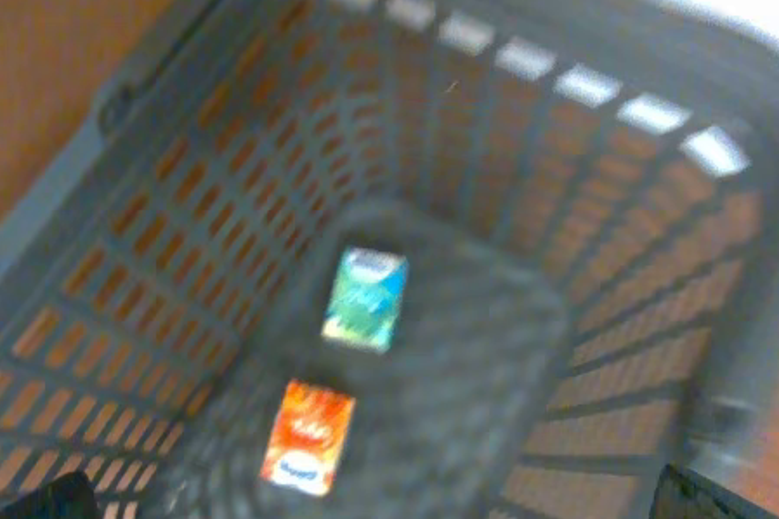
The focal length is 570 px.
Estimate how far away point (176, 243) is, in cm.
32.9
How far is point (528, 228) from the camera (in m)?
0.427
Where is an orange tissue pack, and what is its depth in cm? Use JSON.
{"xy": [314, 413], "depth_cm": 42.5}
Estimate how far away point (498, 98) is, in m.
0.329
